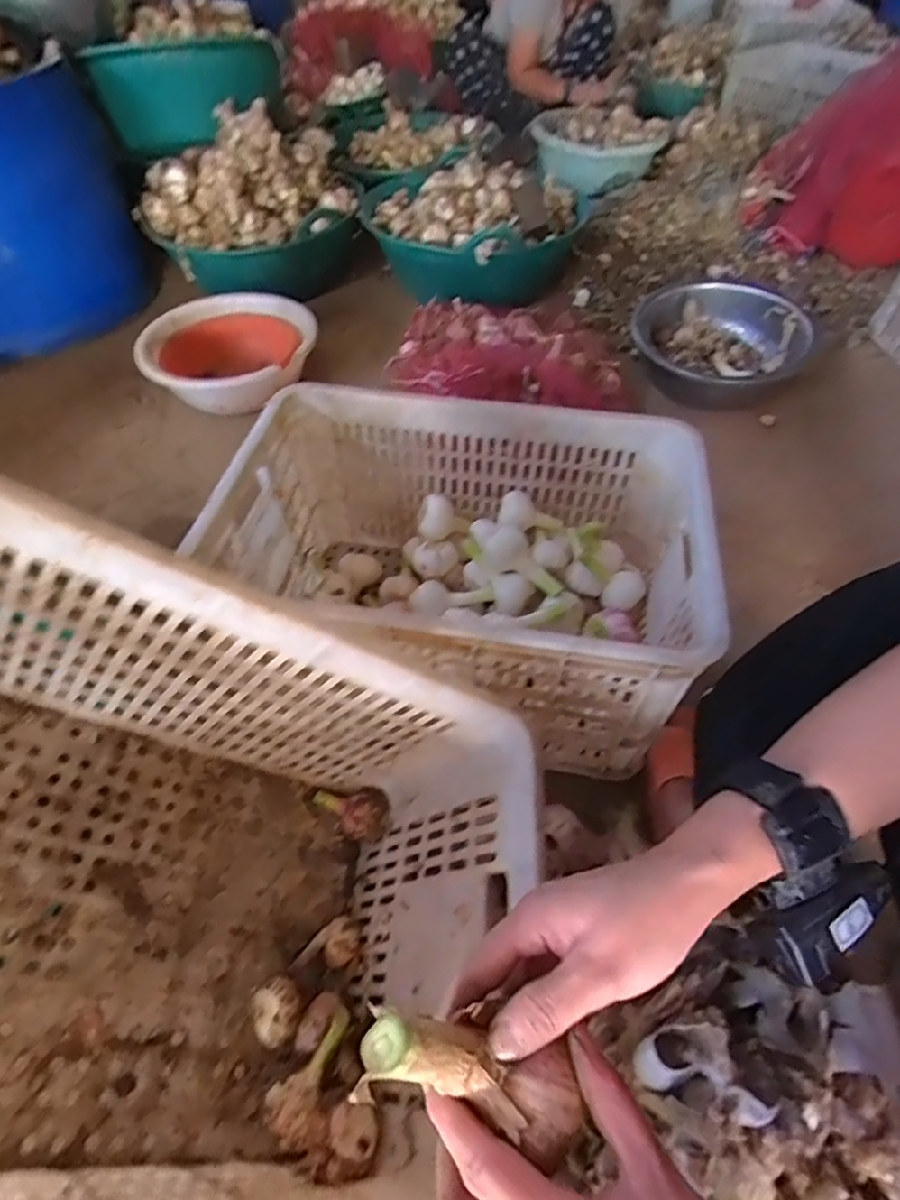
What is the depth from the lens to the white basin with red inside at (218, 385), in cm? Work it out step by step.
Opposite edges: (134, 346), (314, 346)
Physical span parallel to the image plane ≈ 36.8 cm
Span in the image = 314 − 134 = 180 px
Focal length ≈ 590 px
Distance from the camera = focal length × physical span ÷ span in the image = 590 × 36.8 ÷ 180 = 120.6 cm
